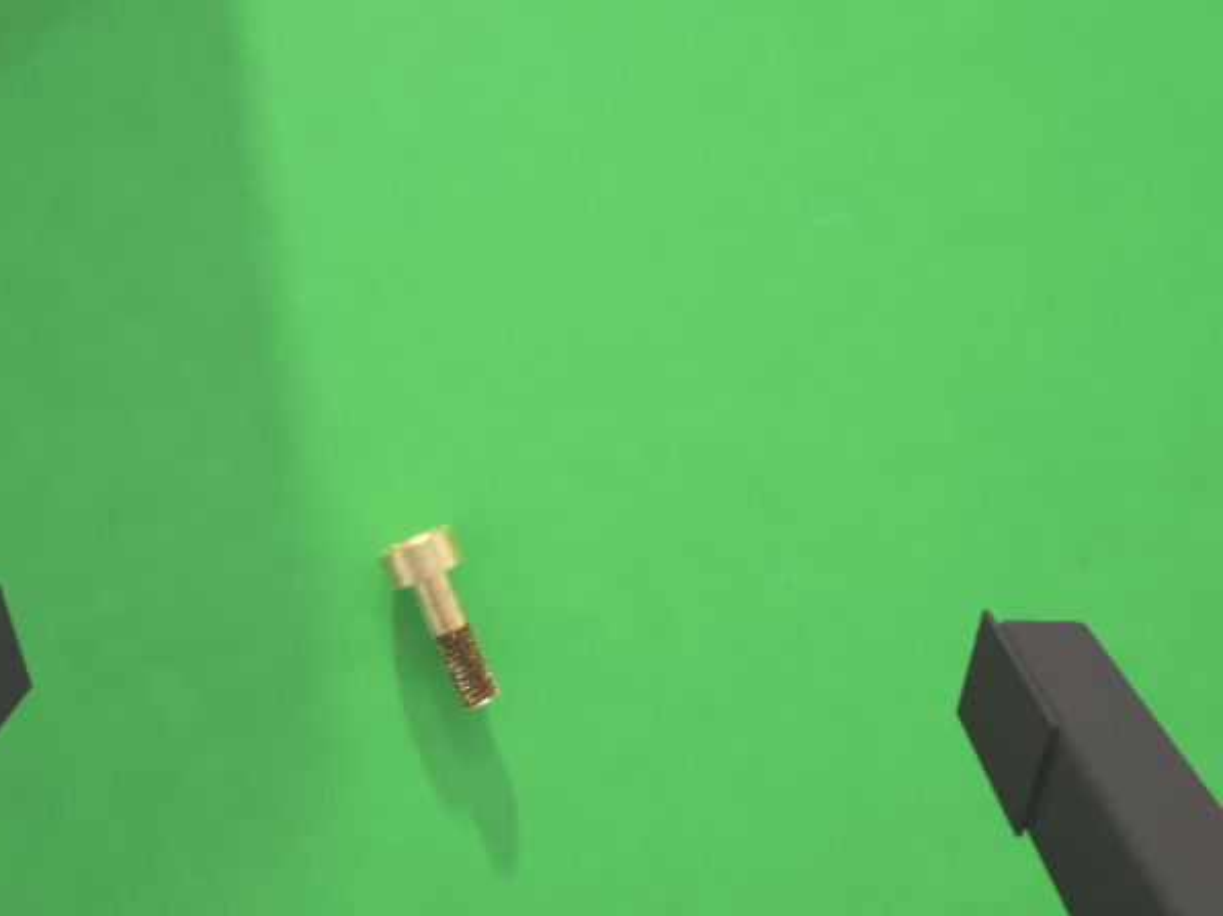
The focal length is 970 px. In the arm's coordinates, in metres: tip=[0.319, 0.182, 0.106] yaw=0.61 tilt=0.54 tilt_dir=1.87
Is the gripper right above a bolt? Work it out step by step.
Bolt: at (441, 607)
Where the gripper would land: (452, 580)
Gap right in the picture: about -0.002 m
Gap up in the picture: about -0.003 m
Picture right, in the arm's axes = (cos(yaw), sin(yaw)) = (cos(0.61), sin(0.61)) = (0.820, 0.573)
Picture up, in the arm's axes = (-sin(yaw), cos(yaw)) = (-0.573, 0.820)
Move = gap right * picture right + gap up * picture up = -0.002 * (0.820, 0.573) + (-0.003) * (-0.573, 0.820) = (0.000, -0.004) m
Goal = tip + move = (0.319, 0.182) + (0.000, -0.004) = (0.319, 0.178) m
Distance to move = sqrt(0.000^2 + (-0.004)^2) = 0.004 m
Lined up (within 0.02 m)? 0.004 < 0.02, so yes
